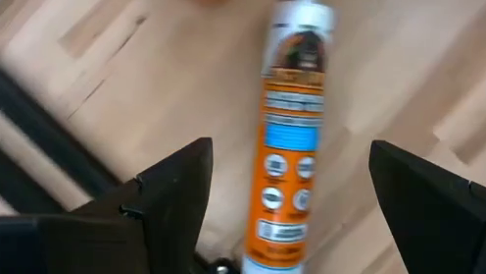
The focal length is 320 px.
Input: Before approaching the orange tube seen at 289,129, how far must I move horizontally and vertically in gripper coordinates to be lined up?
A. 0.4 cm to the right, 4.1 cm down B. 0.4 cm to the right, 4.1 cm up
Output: A.
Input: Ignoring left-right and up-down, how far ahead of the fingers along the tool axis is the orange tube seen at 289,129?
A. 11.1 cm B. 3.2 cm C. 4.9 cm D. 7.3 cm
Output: A.
